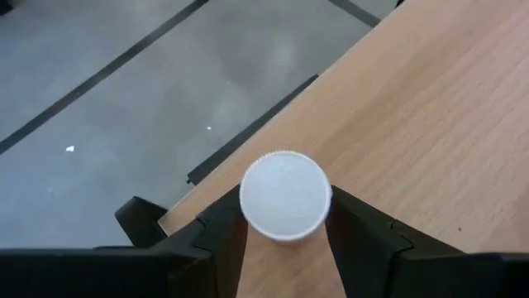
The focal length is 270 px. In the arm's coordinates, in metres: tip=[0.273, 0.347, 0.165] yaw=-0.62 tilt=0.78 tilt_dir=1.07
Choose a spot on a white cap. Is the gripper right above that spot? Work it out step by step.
White cap: at (285, 194)
Spot straight below the gripper: (291, 198)
Error right in the picture ≈ -0.001 m
Error up in the picture ≈ -0.007 m
Picture right, in the arm's axes = (cos(yaw), sin(yaw)) = (cos(-0.62), sin(-0.62)) = (0.814, -0.581)
Picture up, in the arm's axes = (-sin(yaw), cos(yaw)) = (0.581, 0.814)
Move = error right × picture right + error up × picture up = -0.001 × (0.814, -0.581) + (-0.007) × (0.581, 0.814) = (-0.005, -0.005) m
Goal = tip + move = (0.273, 0.347) + (-0.005, -0.005) = (0.268, 0.342) m
Length of the move = √((-0.005)² + (-0.005)²) = 0.007 m
Lined up (within 0.02 m)? 0.007 < 0.02, so yes
